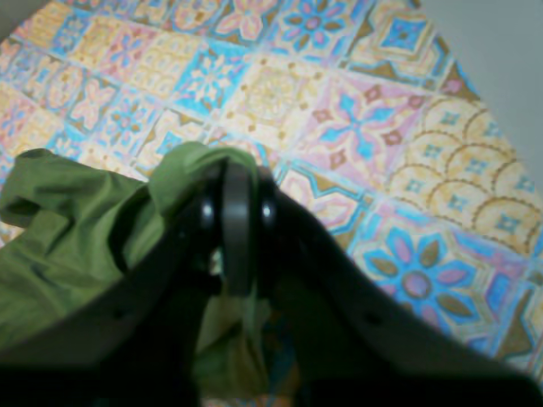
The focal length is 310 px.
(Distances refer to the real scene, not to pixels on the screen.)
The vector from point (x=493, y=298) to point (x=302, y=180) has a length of 14.5 cm.
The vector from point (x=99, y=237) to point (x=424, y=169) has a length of 26.8 cm.
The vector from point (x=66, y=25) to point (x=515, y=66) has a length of 62.2 cm.
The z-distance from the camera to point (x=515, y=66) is 23.2 cm.
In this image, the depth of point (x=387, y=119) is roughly 25.1 cm.
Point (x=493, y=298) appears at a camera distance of 19.4 cm.
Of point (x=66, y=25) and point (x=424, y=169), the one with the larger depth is point (x=66, y=25).
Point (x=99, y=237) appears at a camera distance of 26.2 cm.
